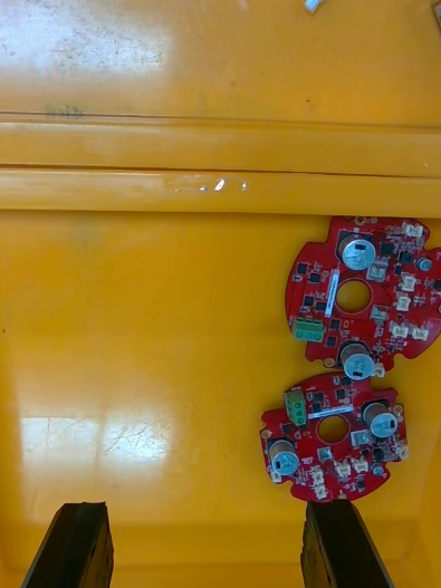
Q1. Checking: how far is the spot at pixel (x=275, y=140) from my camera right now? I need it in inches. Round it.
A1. Looks like 6 inches.

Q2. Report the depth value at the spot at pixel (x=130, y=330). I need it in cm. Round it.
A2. That's 25 centimetres.

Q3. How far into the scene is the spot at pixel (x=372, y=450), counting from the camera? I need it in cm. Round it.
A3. Close to 28 centimetres.

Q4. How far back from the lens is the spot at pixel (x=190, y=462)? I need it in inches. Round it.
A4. Roughly 11 inches.

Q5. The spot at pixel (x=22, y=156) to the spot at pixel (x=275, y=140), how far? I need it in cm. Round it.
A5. I get 9 centimetres.

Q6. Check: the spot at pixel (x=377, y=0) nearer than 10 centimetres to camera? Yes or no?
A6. No.

